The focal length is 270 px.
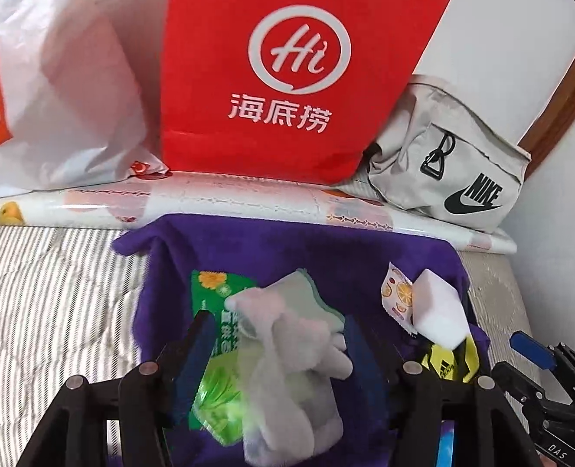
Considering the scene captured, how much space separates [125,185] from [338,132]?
215mm

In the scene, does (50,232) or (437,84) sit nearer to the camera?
(50,232)

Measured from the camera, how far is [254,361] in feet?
0.496

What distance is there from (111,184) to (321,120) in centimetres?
21.1

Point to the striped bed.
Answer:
(24, 293)

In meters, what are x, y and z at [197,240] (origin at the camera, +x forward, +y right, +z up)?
(0.207, -0.072, -0.006)

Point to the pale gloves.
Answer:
(284,358)

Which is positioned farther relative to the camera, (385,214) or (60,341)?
(385,214)

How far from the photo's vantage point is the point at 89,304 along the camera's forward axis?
0.170m

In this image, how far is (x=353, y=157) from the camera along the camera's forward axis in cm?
29.4

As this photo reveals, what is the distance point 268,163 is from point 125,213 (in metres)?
0.157

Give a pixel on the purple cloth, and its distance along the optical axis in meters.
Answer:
(284, 246), 0.233 meters

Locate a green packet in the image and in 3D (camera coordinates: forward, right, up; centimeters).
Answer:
(220, 406), at (13.5, -4.1, -10.6)

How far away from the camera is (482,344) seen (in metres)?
0.223

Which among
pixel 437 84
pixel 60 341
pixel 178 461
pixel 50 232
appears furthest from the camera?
pixel 437 84

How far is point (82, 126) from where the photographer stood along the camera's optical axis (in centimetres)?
15.6

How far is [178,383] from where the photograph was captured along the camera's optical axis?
2.63 inches

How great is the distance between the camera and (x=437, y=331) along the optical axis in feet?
0.638

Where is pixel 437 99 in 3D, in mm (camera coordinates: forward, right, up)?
(257, 181, 164)

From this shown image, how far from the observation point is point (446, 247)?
0.959ft

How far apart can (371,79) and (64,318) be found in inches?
13.44
